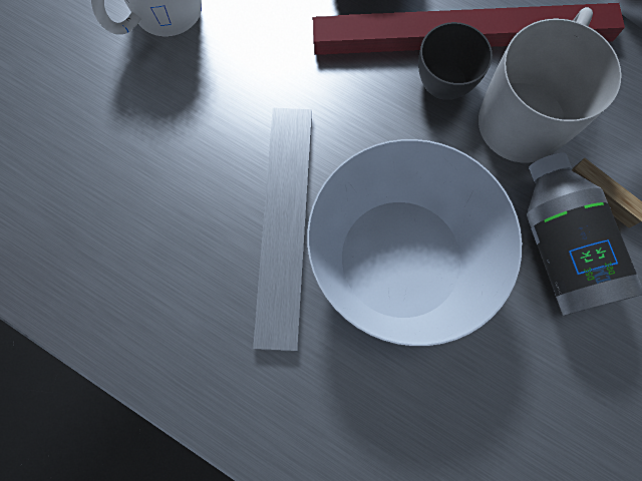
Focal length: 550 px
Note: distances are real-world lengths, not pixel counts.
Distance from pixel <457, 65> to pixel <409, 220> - 160 millimeters
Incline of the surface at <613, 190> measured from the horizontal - 1°
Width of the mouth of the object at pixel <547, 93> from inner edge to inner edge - 84 millimeters
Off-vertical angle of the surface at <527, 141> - 3°
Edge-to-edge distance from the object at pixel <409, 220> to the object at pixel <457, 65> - 74 millimeters
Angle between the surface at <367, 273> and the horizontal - 0°
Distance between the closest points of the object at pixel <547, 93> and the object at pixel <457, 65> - 6 millimeters
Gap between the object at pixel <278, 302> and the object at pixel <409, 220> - 26 millimeters
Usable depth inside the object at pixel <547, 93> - 82 millimeters
